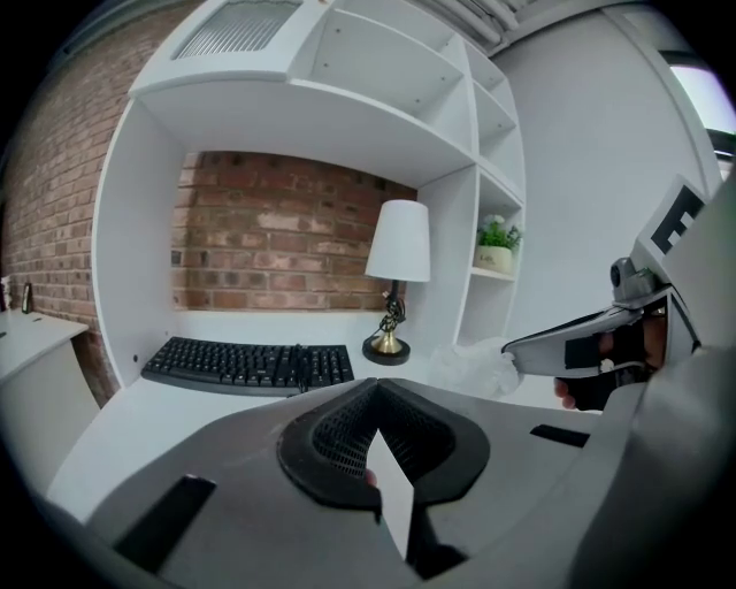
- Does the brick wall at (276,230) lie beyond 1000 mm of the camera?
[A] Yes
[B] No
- [B]
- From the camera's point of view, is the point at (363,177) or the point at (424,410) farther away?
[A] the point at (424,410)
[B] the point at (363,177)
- [B]
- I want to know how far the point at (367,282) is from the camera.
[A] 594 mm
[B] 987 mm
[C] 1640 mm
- [A]
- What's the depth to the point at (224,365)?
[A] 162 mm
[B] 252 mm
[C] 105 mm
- [B]
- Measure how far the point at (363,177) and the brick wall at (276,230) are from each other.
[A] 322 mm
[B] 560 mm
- [A]
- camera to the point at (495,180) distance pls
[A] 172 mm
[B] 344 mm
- [B]
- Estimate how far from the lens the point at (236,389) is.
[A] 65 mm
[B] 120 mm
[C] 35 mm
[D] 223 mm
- [D]
